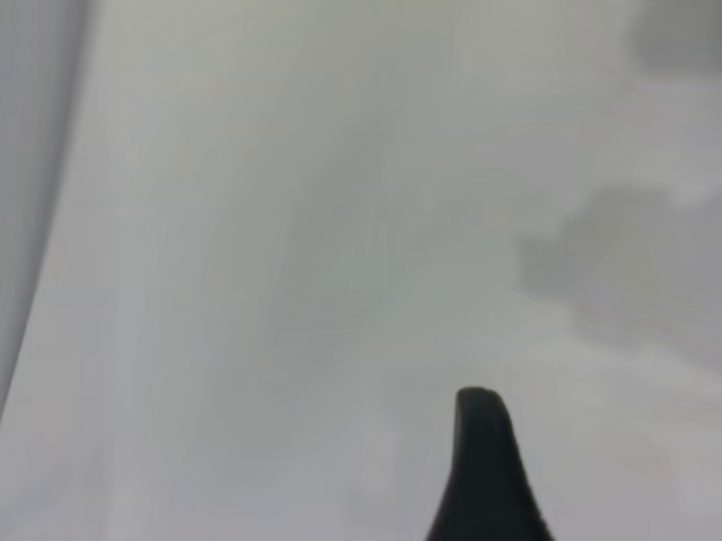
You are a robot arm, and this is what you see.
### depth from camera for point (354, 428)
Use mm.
310 millimetres

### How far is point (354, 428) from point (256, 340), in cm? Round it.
6 centimetres

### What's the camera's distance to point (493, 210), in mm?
247 millimetres

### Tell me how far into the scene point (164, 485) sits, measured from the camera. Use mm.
387 millimetres

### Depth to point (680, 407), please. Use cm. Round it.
24 centimetres

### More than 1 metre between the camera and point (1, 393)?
no

